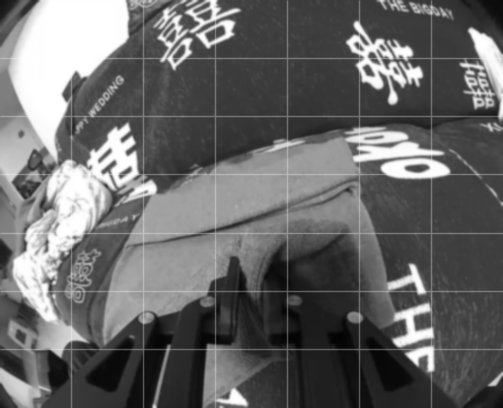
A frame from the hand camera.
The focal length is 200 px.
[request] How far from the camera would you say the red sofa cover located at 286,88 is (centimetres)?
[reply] about 37.0 centimeters
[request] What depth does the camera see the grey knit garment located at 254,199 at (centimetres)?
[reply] about 29.5 centimeters
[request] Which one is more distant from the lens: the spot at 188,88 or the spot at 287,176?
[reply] the spot at 188,88
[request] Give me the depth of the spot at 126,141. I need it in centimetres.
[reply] about 56.2 centimeters
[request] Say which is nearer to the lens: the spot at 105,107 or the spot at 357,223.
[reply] the spot at 357,223
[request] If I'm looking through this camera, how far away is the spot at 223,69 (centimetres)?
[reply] about 38.1 centimeters
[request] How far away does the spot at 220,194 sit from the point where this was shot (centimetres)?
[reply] about 34.8 centimeters
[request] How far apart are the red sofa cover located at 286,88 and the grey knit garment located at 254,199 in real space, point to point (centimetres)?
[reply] about 26.0 centimeters
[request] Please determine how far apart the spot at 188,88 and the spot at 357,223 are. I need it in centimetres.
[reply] about 47.0 centimeters
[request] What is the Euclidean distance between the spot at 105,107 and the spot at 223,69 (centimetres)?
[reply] about 49.2 centimeters
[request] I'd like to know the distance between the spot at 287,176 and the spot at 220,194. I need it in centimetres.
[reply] about 11.9 centimeters
